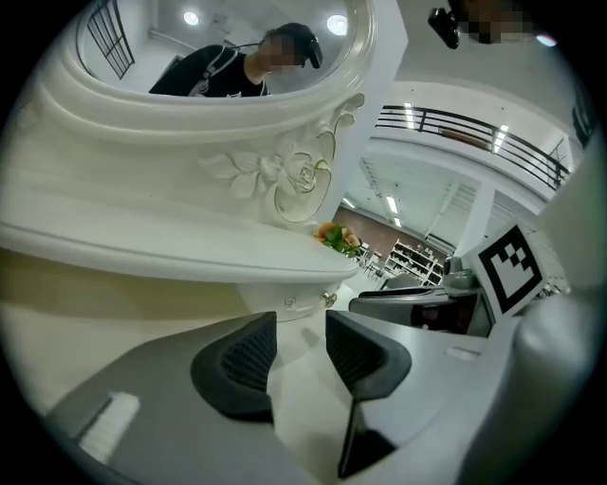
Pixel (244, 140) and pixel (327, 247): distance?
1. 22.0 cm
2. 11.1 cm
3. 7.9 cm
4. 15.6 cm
1
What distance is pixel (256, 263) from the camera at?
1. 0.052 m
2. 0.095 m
2
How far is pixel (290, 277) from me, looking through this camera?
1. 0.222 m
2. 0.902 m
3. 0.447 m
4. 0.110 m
4
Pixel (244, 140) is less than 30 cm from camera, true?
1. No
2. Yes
2
